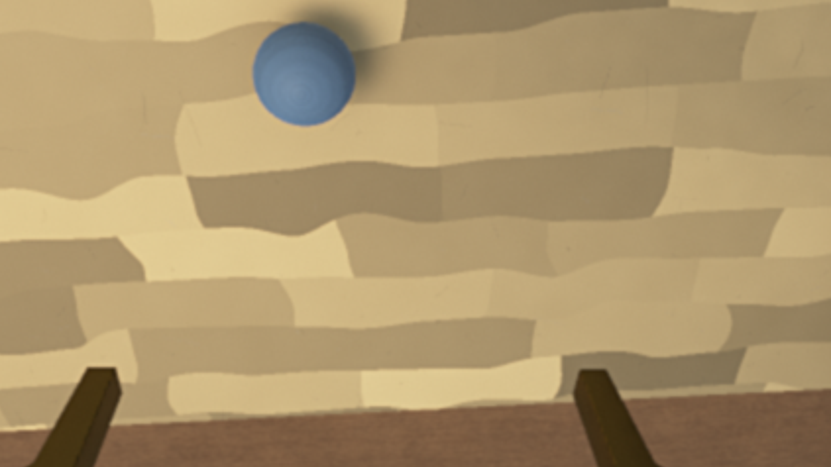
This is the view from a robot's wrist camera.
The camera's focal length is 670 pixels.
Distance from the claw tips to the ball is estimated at 27.2 cm.
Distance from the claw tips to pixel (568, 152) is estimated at 38.8 cm.
